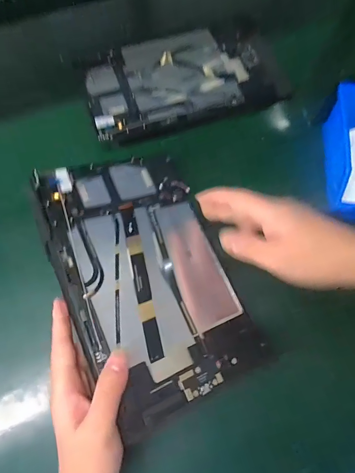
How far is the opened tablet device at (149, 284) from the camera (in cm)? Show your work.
Edges: (34, 169), (147, 429)
Physical span ≈ 26.6 cm
Span in pixels = √((147 - 34)² + (429 - 169)²) = 283 px
Focal length ≈ 330 px
Distance from the camera = focal length · physical span / span in pixels = 330 · 26.6 / 283 = 31.0 cm
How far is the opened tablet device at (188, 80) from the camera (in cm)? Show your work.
Edges: (87, 104), (273, 57)
Physical span ≈ 25.7 cm
Span in pixels = √((273 - 87)² + (104 - 57)²) = 192 px
Distance from the camera = focal length · physical span / span in pixels = 330 · 25.7 / 192 = 44.2 cm
